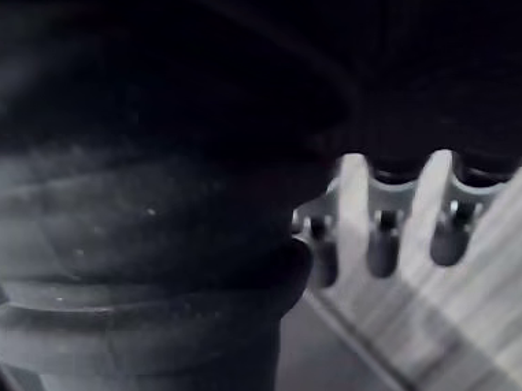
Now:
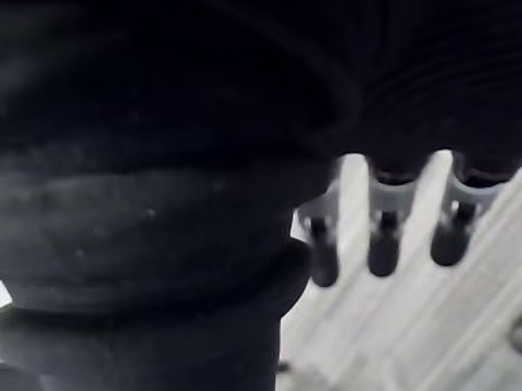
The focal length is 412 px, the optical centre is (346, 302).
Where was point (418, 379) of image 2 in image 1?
hidden
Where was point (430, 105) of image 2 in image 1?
on the gripper
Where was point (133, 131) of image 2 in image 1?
on the gripper
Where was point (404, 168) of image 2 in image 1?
on the gripper
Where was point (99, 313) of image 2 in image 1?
on the gripper
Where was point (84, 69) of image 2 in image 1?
on the gripper
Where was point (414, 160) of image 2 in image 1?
on the gripper
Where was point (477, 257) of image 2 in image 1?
out of view
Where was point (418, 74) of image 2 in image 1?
on the gripper
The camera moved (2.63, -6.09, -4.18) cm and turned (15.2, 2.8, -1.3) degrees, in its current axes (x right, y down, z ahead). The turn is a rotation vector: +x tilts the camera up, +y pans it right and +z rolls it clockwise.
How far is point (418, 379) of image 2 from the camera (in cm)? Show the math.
Match in image 1: hidden, so can't triangulate
Estimated depth ≈ 65.6 cm
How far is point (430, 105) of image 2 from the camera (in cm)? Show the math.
Match in image 1: it moves with the camera, so can't triangulate
Estimated depth ≈ 7.9 cm
